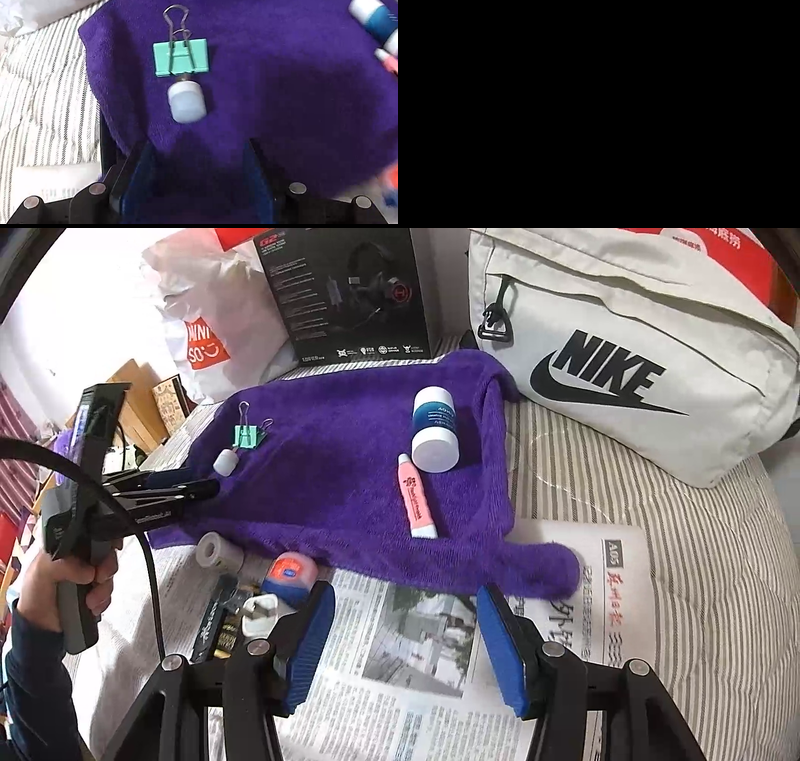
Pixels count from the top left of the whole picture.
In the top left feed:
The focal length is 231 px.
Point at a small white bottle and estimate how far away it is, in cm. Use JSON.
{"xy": [187, 102], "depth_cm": 15.3}
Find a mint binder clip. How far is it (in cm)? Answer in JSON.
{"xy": [180, 59], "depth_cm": 18.2}
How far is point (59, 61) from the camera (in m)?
0.216
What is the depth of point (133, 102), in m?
0.159
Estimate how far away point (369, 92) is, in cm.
16.3
